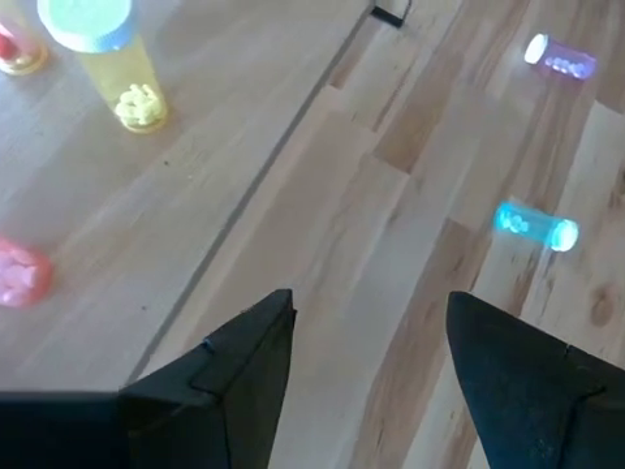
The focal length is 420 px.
<question>Verify: TCP axis passes within 5.1 cm of the yellow bottle at x=93, y=25. Yes or no?</question>
<answer>No.</answer>
<question>what move, relative to the hand itself, reaches the pink bottle at x=550, y=54
Measure in cm. Just the number. Count right and down and forward as positive.</question>
<answer>[+19.6, -8.5, +35.5]</answer>
<question>how far till the fingertips are even with the yellow bottle at x=93, y=25
Measure in cm. Just the number.</question>
<answer>4.8</answer>
